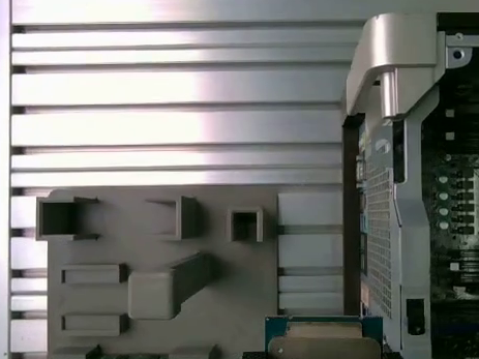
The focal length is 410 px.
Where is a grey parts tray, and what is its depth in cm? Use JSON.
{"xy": [163, 272], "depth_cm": 25.0}
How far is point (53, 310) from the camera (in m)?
0.386
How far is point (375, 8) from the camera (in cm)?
39.9
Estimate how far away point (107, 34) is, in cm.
39.9
